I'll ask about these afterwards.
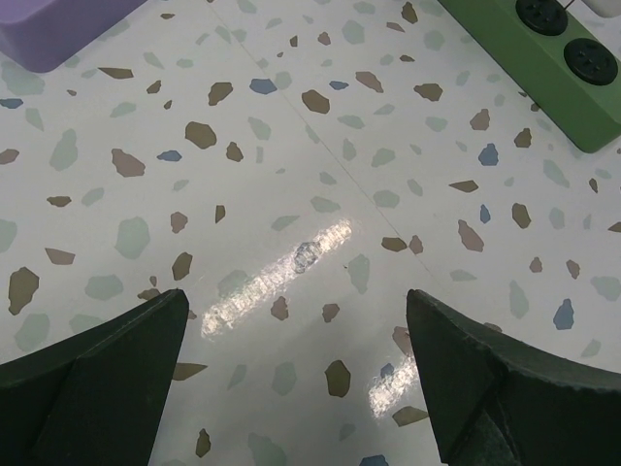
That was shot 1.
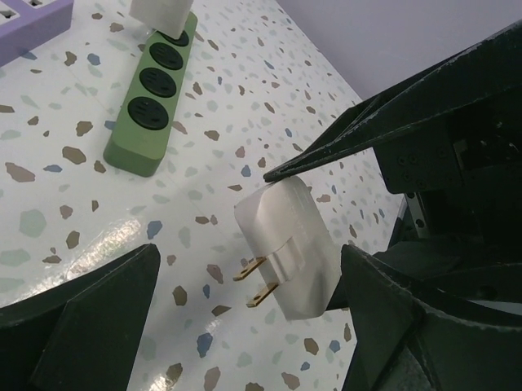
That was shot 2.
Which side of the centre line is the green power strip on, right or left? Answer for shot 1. Right.
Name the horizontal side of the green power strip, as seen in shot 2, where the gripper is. Right.
